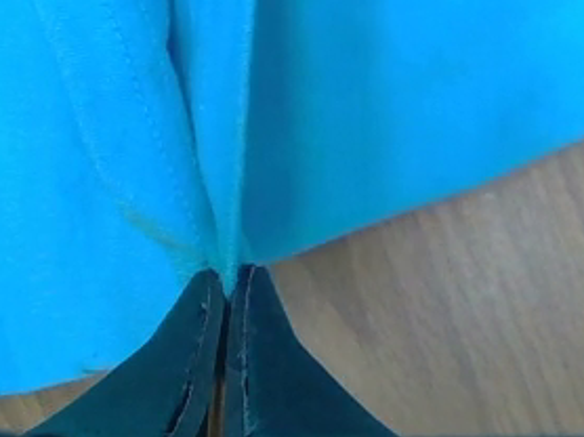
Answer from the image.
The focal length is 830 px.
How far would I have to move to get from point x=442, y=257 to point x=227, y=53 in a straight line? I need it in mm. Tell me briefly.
Taking depth into account, point x=442, y=257 and point x=227, y=53 are 68 mm apart.
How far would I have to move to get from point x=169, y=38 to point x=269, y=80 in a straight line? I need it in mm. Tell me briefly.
Taking depth into account, point x=169, y=38 and point x=269, y=80 are 25 mm apart.
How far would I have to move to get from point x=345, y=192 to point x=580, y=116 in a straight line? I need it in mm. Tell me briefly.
Taking depth into account, point x=345, y=192 and point x=580, y=116 are 52 mm apart.
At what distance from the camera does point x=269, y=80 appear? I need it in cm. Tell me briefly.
The camera sees point x=269, y=80 at a depth of 17.5 cm.
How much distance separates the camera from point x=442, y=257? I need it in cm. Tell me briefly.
Point x=442, y=257 appears at a camera distance of 19.2 cm.
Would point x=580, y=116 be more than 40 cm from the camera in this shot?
No
